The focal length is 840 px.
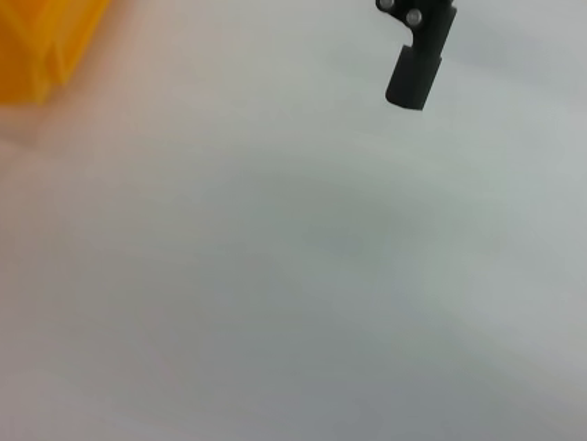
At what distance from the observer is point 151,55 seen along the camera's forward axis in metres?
0.382

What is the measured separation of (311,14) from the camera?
41.3 cm

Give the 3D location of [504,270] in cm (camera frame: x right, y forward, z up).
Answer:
(8.6, 34.5, -2.0)

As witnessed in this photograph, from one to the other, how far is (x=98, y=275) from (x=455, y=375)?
5.44 inches

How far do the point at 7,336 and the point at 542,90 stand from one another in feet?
0.874

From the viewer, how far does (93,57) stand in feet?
1.235

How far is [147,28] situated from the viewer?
15.39 inches

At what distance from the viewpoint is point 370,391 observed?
1.008ft

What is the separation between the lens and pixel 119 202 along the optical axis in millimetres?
336

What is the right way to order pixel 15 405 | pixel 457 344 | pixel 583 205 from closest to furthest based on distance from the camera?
pixel 15 405 < pixel 457 344 < pixel 583 205

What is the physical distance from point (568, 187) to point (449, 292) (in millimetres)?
84

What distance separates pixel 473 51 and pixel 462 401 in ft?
0.604

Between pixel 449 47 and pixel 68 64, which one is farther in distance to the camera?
pixel 449 47

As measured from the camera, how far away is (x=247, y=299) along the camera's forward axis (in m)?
0.321

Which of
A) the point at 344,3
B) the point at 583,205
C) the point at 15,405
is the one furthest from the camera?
the point at 344,3

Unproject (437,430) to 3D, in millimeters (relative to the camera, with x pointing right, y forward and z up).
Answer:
(51, 303, -75)

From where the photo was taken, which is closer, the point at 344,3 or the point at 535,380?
the point at 535,380

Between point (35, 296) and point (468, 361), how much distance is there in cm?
16.3

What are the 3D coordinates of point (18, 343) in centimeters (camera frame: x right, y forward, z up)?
(-9.6, 29.8, -4.3)

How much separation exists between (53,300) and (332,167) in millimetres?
128

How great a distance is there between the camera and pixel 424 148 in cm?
37.6

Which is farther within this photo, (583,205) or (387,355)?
(583,205)

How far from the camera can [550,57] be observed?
0.421m
